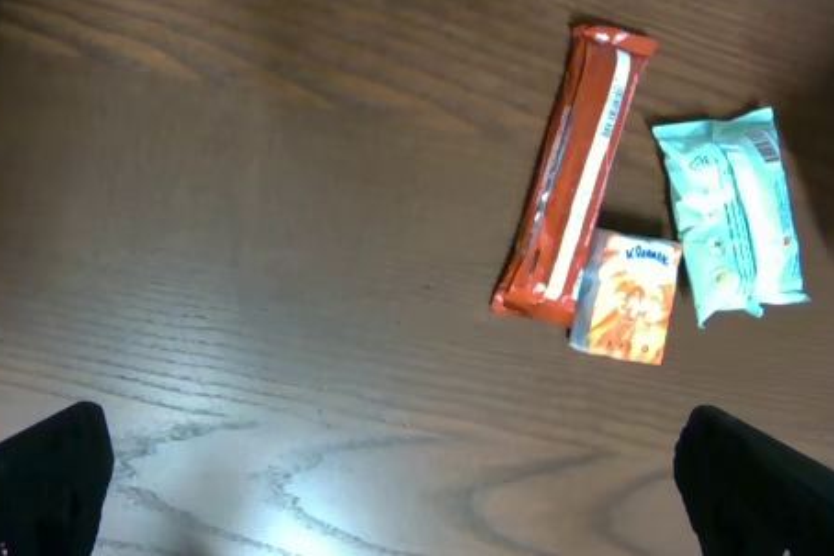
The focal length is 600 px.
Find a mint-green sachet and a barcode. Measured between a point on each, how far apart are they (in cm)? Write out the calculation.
Mint-green sachet: at (722, 153), depth ≈ 34.3 cm
Barcode: at (759, 136), depth ≈ 33.8 cm
Offset across the image ≈ 2.1 cm
Depth offset = 34.3 - 33.8 = 0.5 cm
Straight-line distance = √(offset across the image² + depth offset²) = √(2.1² + 0.5²) = 2.2 cm
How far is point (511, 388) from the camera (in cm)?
36.6
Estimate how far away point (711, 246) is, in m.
0.352
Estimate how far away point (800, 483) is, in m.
0.069
